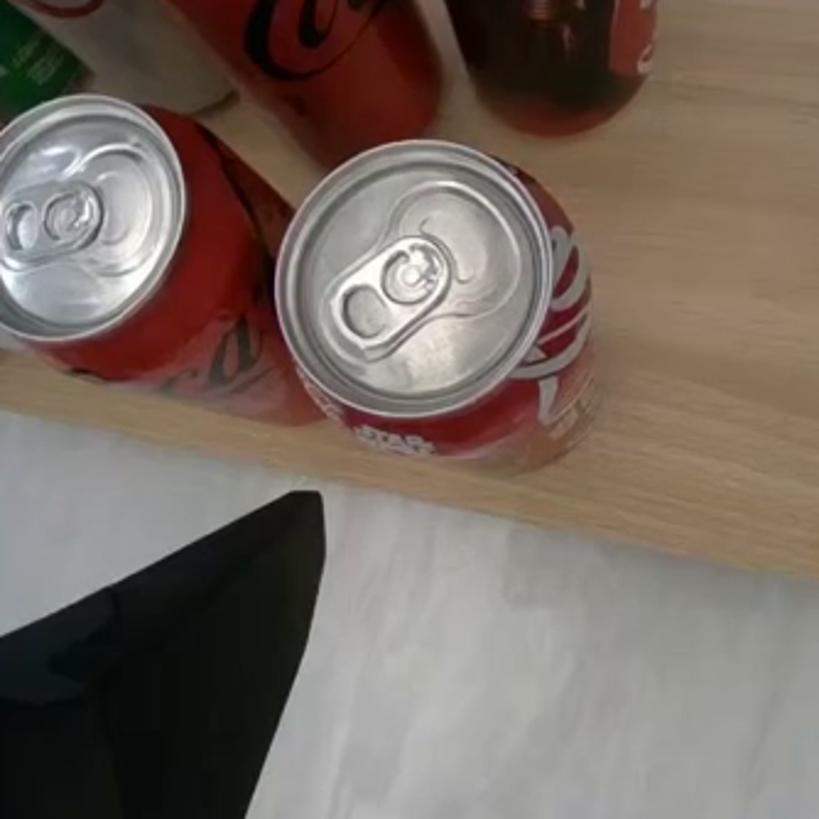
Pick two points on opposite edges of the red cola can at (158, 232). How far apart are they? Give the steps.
True span ≈ 5.9 cm
Edge pixels: (121, 384), (186, 119)
Apparent span = √((186 − 121)² + (384 − 119)²) = 273 px
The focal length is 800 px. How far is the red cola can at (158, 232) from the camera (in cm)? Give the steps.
Distance = focal length × true span / apparent span = 800 × 5.9 / 273 = 17.3 cm
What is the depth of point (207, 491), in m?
0.327
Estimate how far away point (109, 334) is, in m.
0.162
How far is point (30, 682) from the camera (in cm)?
5.9
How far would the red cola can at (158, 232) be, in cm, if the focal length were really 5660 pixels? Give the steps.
Distance = focal length × true span / apparent span = 5660 × 5.9 / 273 = 122.3 cm
